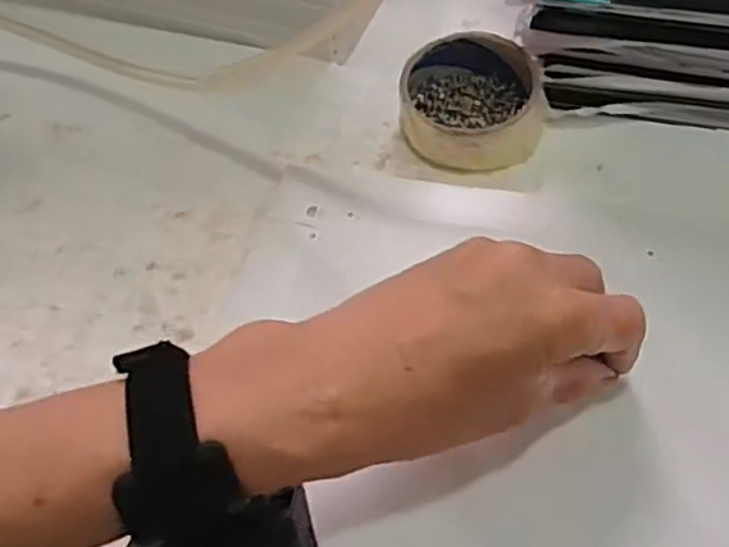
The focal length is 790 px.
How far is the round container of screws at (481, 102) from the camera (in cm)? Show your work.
Opposite edges: (399, 102), (546, 102)
True size ≈ 8.9 cm
Apparent size = 546 − 399 = 147 px
Distance = focal length × true size / apparent size = 790 × 8.9 / 147 = 47.8 cm
